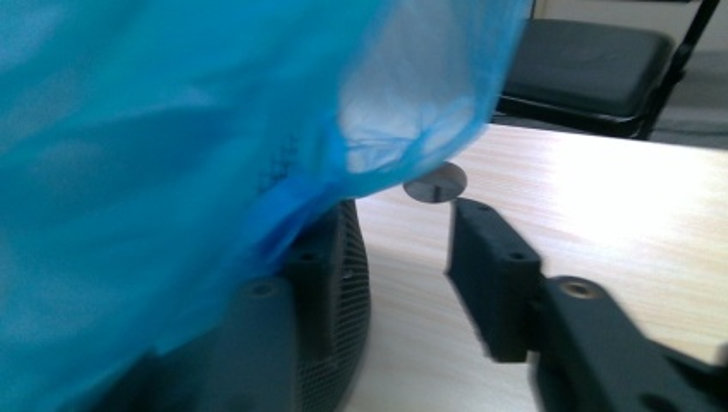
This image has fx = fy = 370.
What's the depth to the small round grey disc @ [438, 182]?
around 11.6 inches
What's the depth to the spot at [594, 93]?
around 28.9 inches
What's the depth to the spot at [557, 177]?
around 10.8 inches
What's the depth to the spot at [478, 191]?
around 10.9 inches
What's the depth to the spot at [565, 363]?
around 2.3 inches
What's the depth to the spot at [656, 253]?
around 8.7 inches
